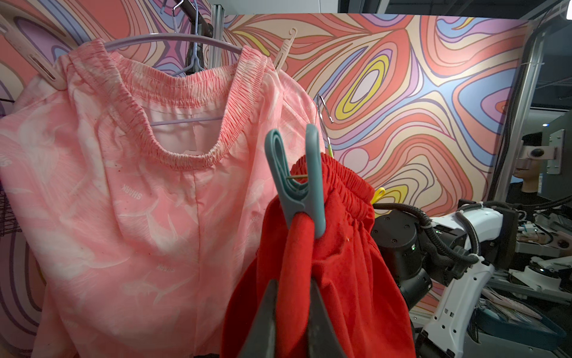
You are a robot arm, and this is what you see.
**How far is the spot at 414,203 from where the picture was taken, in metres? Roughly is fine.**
0.69 meters.

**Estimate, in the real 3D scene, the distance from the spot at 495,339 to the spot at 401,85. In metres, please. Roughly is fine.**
0.83 meters.

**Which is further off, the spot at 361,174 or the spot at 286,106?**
The spot at 361,174.

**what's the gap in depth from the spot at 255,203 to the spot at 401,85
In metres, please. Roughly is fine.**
0.38 meters.

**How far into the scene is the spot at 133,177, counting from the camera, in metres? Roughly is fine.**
0.26 meters.

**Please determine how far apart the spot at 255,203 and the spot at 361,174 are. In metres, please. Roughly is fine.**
0.53 meters.

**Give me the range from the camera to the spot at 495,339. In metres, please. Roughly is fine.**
0.65 meters.

